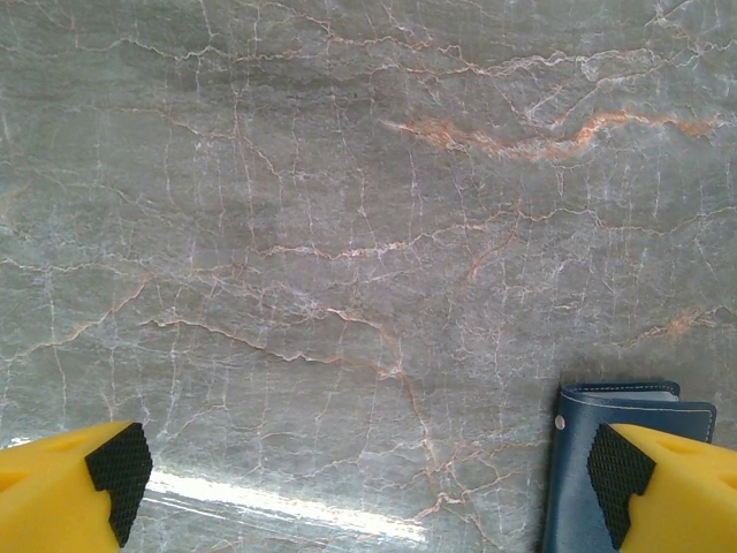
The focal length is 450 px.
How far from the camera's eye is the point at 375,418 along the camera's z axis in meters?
0.194

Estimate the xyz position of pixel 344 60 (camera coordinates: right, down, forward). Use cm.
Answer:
(-0.7, -8.5, 17.6)

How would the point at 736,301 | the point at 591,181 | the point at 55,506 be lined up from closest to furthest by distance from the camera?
the point at 55,506 < the point at 591,181 < the point at 736,301

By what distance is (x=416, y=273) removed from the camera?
0.193m

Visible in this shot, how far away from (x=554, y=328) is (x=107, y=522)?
0.192 m

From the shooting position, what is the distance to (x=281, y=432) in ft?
0.604

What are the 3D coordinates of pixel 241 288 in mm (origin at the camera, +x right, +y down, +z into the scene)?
(-47, 4, 174)

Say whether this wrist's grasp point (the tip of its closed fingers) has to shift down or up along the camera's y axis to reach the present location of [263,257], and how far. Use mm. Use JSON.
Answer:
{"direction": "up", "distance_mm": 42}

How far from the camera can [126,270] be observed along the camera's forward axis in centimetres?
16.3

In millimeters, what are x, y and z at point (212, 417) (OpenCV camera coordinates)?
(-59, 55, 176)

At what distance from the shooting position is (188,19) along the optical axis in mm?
160

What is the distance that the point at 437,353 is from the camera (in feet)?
0.652

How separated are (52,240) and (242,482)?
11.5 centimetres

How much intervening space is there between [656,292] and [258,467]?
0.686ft

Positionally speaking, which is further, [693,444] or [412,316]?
[412,316]

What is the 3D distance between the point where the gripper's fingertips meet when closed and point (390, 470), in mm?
117

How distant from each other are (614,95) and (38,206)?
243mm

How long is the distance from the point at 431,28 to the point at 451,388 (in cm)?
15.3

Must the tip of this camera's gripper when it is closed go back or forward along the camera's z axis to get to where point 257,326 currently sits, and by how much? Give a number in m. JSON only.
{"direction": "forward", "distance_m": 0.084}

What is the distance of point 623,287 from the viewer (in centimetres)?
22.2

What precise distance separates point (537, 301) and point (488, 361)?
0.036m

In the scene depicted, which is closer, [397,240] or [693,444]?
[693,444]

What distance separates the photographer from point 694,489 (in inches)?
2.60

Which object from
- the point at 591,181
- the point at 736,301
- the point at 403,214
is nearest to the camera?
the point at 403,214

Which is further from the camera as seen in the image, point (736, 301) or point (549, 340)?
point (736, 301)

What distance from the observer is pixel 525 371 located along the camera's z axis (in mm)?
212

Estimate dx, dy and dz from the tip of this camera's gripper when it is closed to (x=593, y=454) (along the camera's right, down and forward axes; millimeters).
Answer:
(47, 2, 0)
